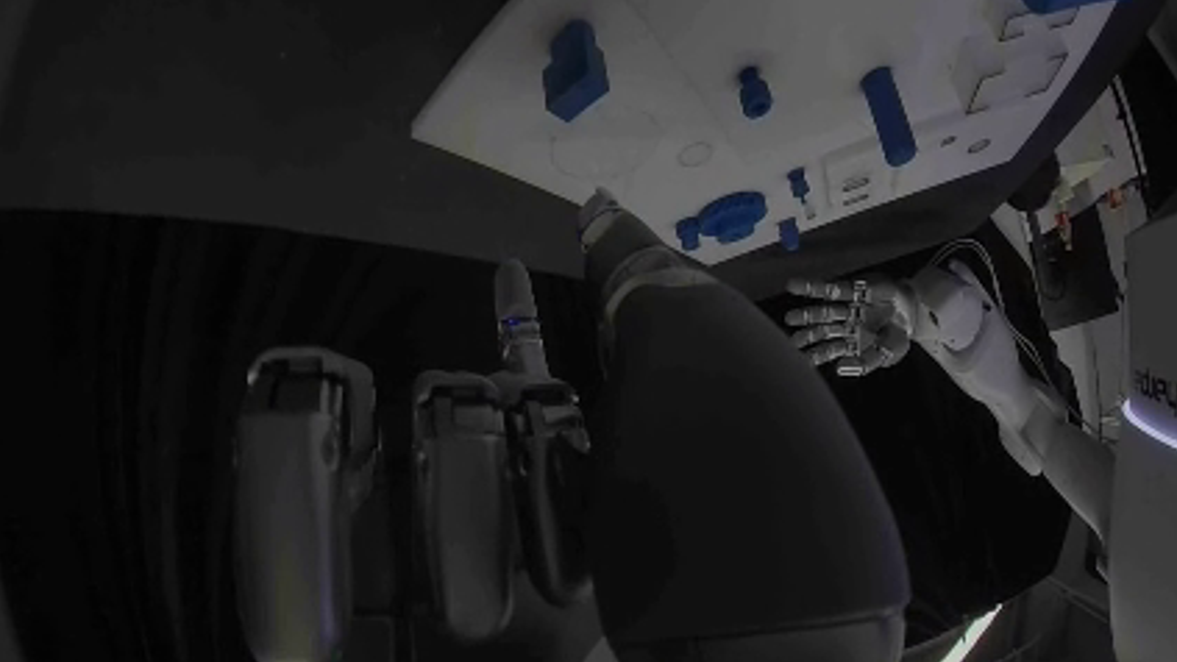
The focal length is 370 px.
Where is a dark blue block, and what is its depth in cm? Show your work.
Location: (574, 79)
Opposite edges: (567, 27), (580, 112)
Size in the image = √((580 - 567)² + (112 - 27)²) = 86 px
Physical size ≈ 2.9 cm
Distance = focal length × physical size / size in the image = 370 × 2.9 / 86 = 12.5 cm
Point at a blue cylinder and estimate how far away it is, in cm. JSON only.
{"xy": [889, 115], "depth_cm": 13.3}
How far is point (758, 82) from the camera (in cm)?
13.5
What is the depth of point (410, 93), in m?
0.14
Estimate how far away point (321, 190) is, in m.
0.18
